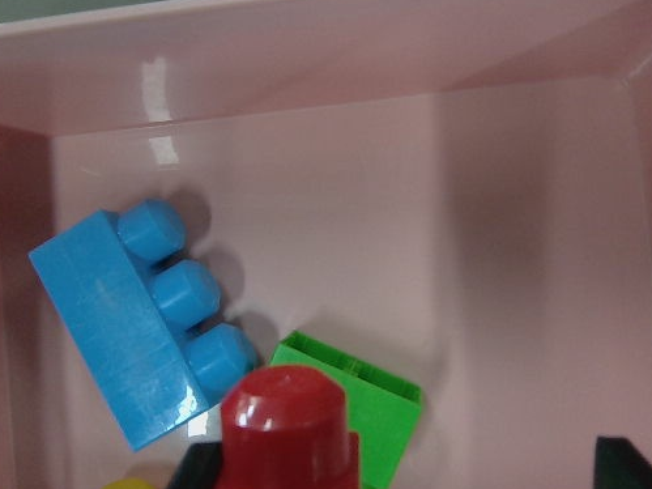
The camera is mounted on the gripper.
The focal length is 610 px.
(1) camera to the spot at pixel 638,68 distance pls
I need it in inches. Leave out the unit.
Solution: 9.8
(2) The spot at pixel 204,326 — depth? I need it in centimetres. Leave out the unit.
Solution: 28.4
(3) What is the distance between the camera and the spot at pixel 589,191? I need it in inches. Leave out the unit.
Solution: 10.4
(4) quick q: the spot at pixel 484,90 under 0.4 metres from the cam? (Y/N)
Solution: Y
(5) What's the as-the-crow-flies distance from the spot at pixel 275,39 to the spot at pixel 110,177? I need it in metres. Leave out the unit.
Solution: 0.129
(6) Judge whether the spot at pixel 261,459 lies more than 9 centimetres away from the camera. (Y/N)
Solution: Y
